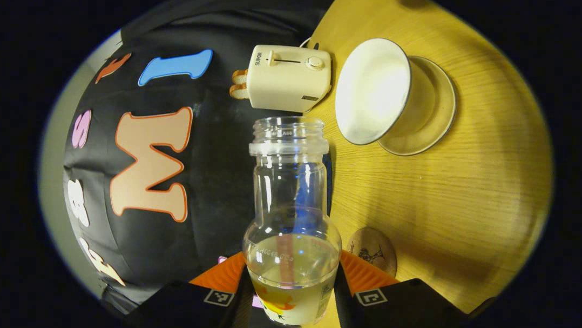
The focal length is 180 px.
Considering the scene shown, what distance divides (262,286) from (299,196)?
7.1cm

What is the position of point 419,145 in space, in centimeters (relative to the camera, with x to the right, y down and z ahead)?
(11.9, -2.3, 12.8)

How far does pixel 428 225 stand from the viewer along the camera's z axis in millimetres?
106

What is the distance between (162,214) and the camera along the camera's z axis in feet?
1.479

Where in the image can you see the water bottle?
(292, 234)

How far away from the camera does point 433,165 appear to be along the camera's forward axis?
0.112m

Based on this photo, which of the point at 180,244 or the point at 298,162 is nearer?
the point at 298,162

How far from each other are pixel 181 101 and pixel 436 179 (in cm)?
68.1

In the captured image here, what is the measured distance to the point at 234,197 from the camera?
538 millimetres

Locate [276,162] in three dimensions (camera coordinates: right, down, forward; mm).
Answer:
(-8, -1, 89)

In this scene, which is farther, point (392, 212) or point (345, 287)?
point (392, 212)

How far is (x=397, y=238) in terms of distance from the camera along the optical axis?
14.0cm

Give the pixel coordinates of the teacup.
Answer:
(376,91)

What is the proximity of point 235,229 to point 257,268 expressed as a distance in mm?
519

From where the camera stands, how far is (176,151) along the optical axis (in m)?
0.475

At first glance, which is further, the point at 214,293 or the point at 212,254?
the point at 212,254

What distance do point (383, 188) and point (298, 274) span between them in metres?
0.149

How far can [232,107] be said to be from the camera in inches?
21.26

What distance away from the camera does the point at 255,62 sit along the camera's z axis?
0.990 ft

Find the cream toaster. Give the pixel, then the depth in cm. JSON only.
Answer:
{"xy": [287, 78], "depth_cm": 33.2}

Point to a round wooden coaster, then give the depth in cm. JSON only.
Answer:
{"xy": [374, 249], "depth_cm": 16.6}
